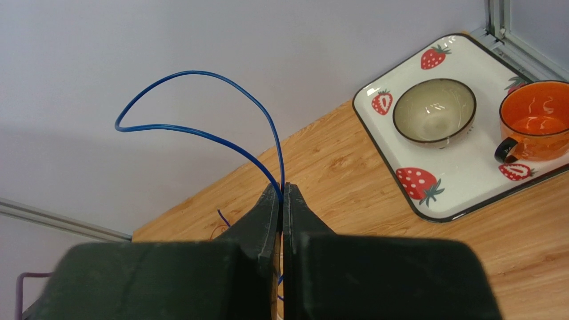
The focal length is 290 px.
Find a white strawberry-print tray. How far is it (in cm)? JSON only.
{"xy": [451, 179], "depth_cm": 48.1}
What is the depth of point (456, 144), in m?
0.50
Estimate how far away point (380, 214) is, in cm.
52.4
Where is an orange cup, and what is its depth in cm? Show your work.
Position in the image: (534, 107)
Edge pixels: (531, 83), (531, 160)
Apparent size = 160 − 83 = 77 px
Physical size ≈ 11.1 cm
Depth = focal length × physical size / apparent size = 290 × 11.1 / 77 = 41.8 cm
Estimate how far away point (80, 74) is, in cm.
52.6
